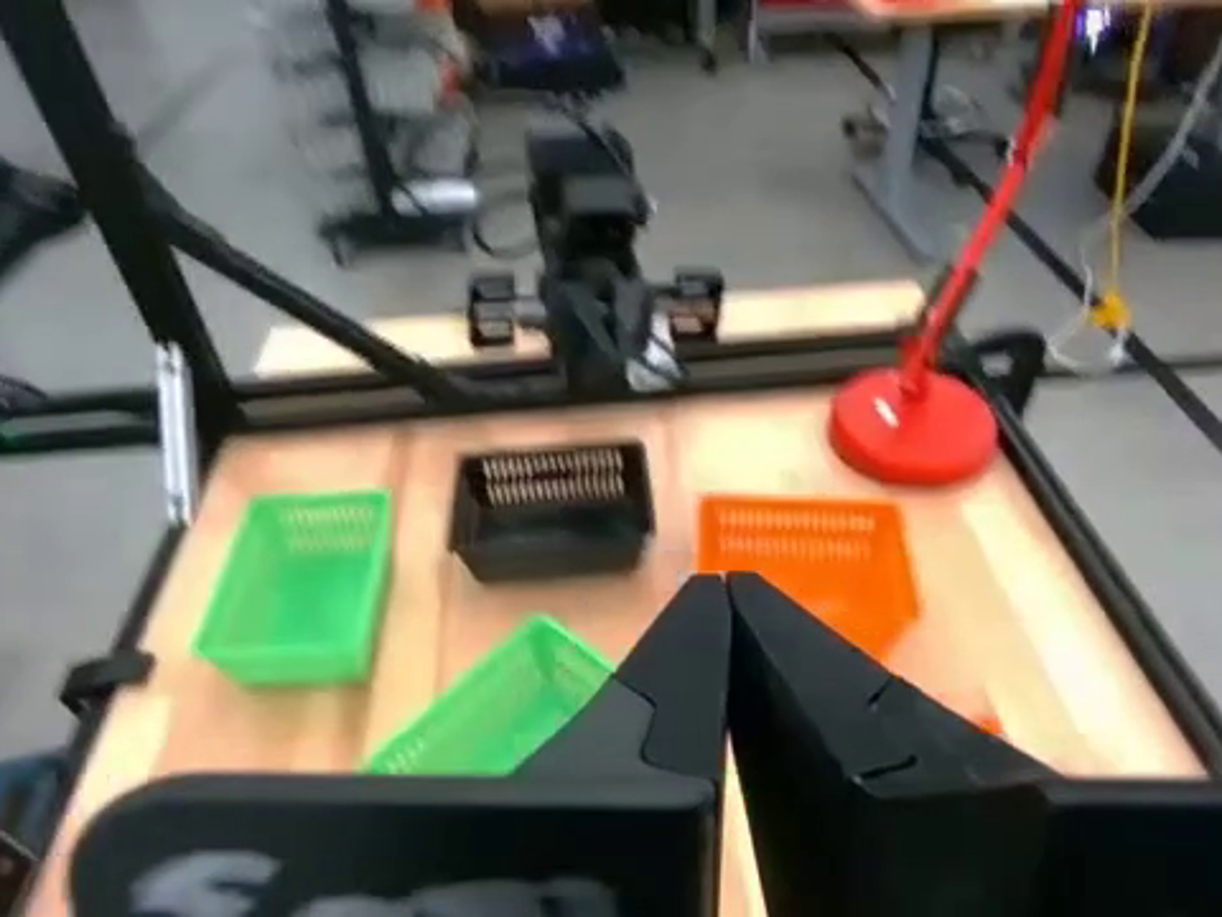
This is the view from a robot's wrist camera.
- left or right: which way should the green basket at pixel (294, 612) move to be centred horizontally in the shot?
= right
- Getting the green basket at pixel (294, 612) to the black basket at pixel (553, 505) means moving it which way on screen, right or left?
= right
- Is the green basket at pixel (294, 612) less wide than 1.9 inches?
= No.
